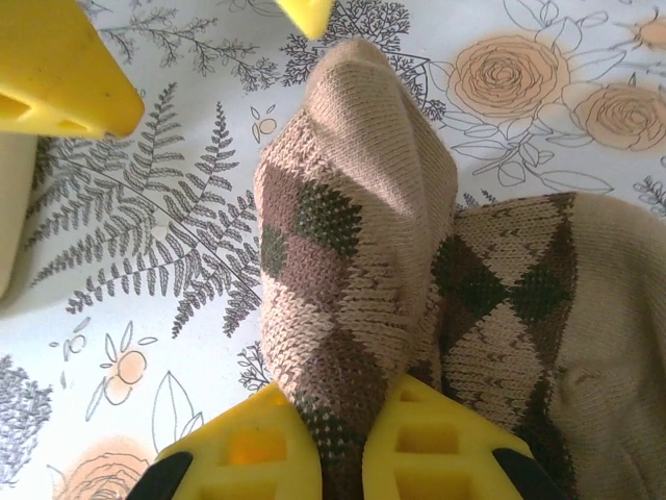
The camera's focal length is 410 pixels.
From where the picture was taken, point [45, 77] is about 3.7 inches away.
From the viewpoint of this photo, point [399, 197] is 3.2 inches away.
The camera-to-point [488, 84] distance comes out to 5.8 inches.
